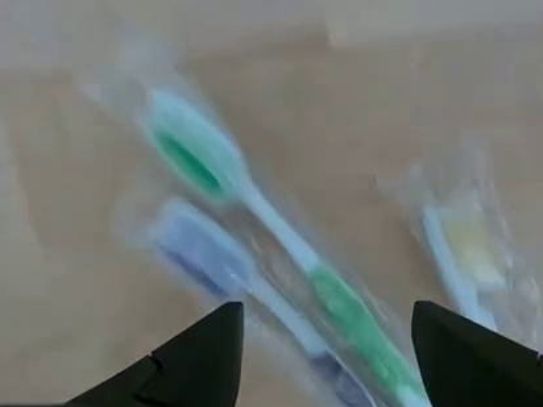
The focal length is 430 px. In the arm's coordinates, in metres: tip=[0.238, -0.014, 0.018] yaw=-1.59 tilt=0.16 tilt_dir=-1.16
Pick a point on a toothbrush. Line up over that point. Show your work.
Toothbrush: at (197, 248)
Going straight down, the gripper lands at: (308, 281)
Gap right in the image ≈ -0.033 m
Gap up in the image ≈ 0.010 m
Image right, in the arm's axes = (cos(yaw), sin(yaw)) = (cos(-1.59), sin(-1.59)) = (-0.019, -1.000)
Image up, in the arm's axes = (-sin(yaw), cos(yaw)) = (1.000, -0.019)
Move = gap right × image right + gap up × image up = -0.033 × (-0.019, -1.000) + 0.010 × (1.000, -0.019) = (0.011, 0.033) m
Goal = tip + move = (0.238, -0.014) + (0.011, 0.033) = (0.249, 0.019) m
Distance to move = √(0.011² + 0.033²) = 0.035 m
Already lined up (within 0.02 m)? 0.035 ≥ 0.02, so no
